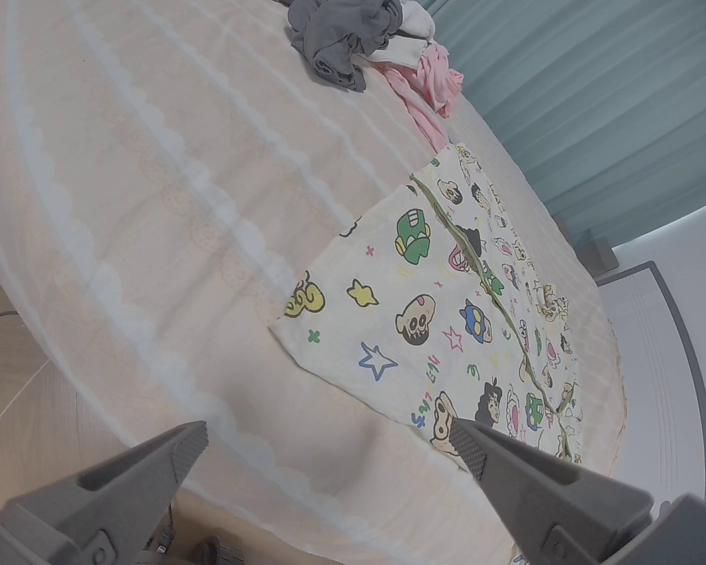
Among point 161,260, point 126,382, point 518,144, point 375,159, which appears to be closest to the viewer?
point 126,382

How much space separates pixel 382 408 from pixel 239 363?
9.1 centimetres

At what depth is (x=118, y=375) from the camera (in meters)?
0.084

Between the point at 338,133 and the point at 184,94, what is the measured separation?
0.474 ft

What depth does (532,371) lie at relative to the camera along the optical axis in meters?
0.309

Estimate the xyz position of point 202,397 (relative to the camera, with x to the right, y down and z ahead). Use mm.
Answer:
(-70, 53, 102)

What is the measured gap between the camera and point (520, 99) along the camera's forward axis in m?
1.086

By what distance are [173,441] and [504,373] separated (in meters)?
0.308

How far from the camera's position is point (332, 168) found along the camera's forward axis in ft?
0.695

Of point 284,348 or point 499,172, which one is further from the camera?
point 499,172

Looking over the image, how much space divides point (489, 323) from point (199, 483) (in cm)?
28.9

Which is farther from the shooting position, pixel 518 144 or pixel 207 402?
pixel 518 144

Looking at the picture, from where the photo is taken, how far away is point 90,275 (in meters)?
0.087

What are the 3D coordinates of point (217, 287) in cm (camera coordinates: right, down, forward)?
(-6.9, 0.2, 12.1)

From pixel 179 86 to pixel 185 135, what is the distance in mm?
60

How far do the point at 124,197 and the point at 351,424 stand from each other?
0.595ft

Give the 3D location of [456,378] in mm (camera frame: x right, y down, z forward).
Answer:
(88, 79, 203)

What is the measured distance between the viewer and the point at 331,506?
117 mm

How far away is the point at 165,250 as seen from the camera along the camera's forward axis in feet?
0.367

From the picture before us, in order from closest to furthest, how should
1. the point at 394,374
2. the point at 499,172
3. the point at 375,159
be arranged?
the point at 394,374 < the point at 375,159 < the point at 499,172

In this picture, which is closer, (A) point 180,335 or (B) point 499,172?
(A) point 180,335

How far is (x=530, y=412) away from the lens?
0.949 ft

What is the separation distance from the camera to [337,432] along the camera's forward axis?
0.432 ft
